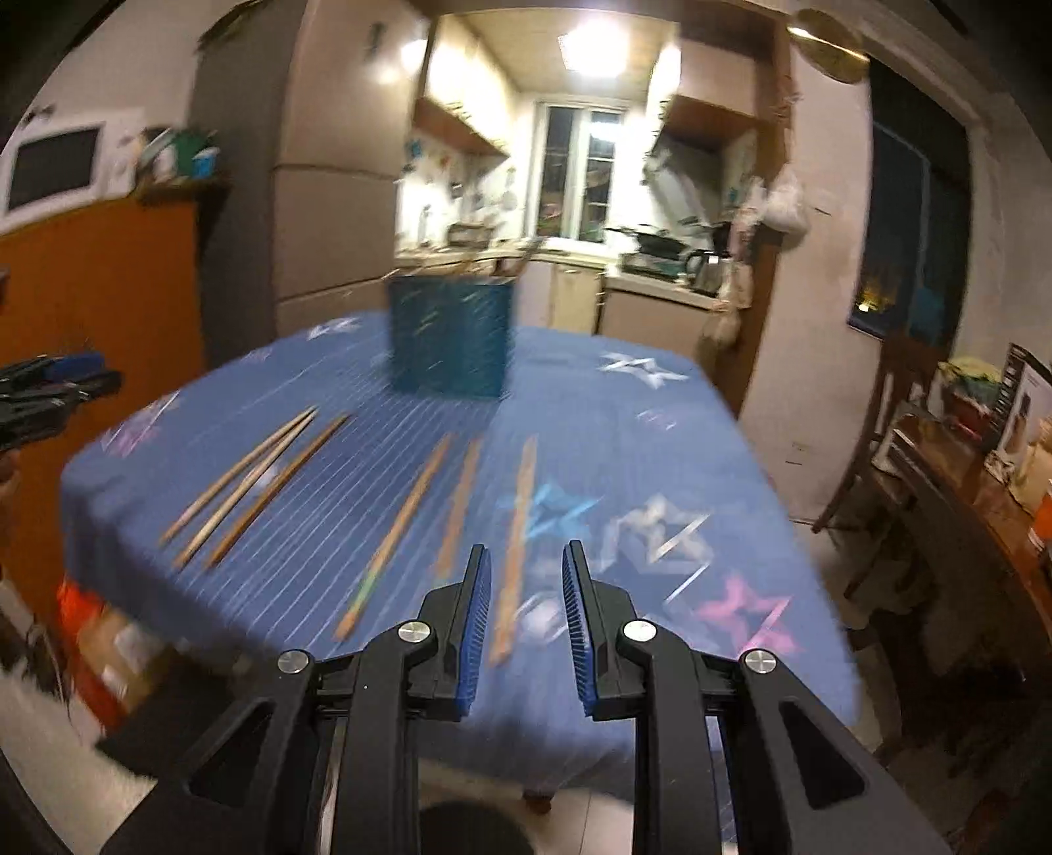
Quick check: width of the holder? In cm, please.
13.7 centimetres.
